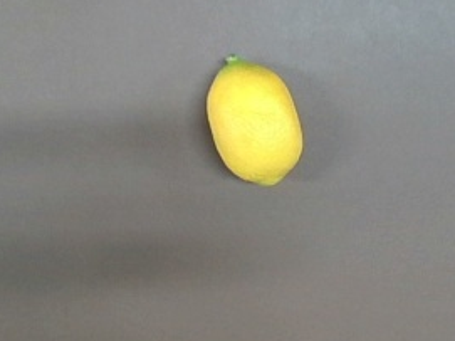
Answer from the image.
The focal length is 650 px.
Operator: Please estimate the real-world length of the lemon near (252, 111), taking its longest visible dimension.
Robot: 3.8 inches
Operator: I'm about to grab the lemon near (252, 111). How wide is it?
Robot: 2.3 inches
